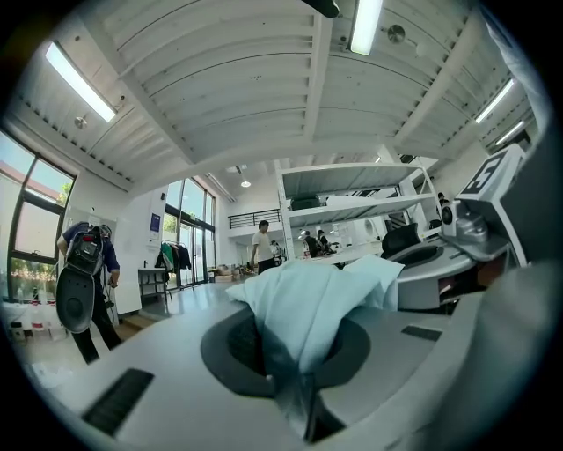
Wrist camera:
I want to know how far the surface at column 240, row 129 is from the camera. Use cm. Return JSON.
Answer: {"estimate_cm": 165.3}
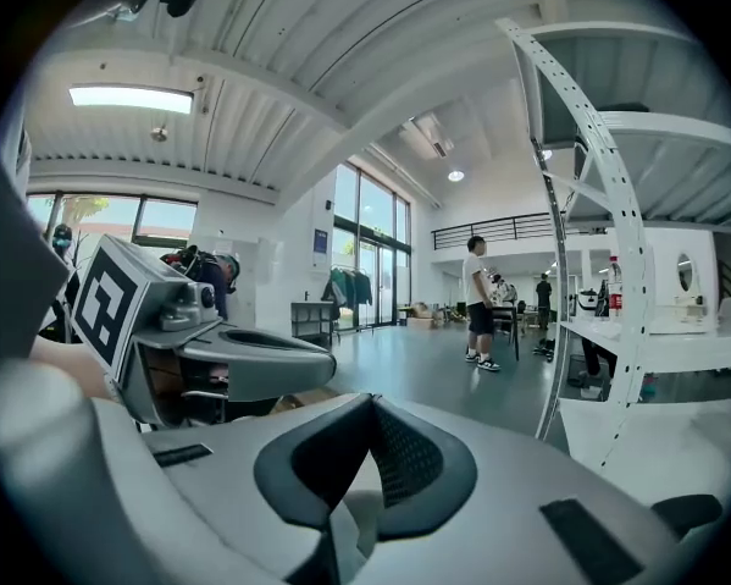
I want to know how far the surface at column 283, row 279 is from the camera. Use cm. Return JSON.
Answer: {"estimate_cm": 286.6}
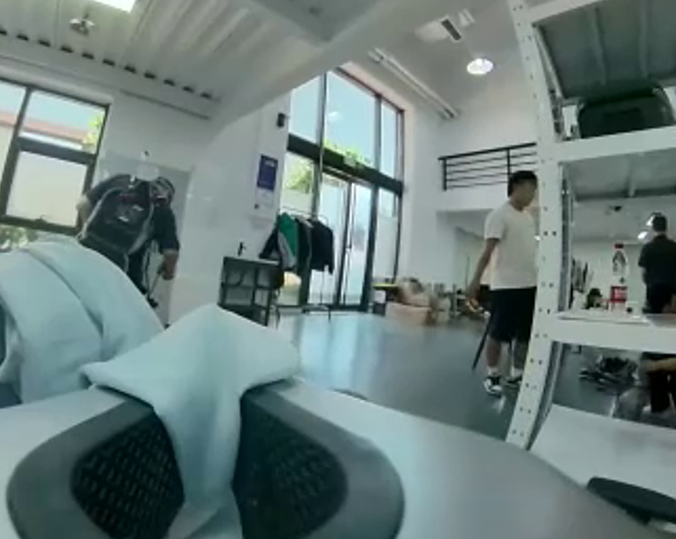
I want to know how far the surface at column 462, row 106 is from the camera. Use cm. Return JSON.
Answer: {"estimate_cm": 667.9}
